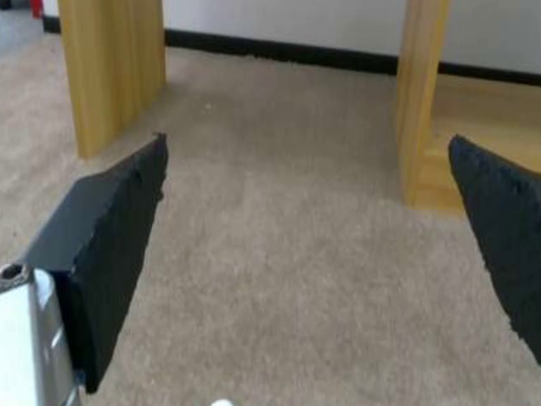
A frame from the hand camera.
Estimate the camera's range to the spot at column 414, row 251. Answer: Around 27.0 inches.
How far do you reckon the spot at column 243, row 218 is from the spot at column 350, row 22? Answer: Around 29.4 inches.
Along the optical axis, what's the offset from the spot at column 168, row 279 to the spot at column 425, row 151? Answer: Around 4.1 inches.
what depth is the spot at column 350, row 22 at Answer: Around 49.5 inches.
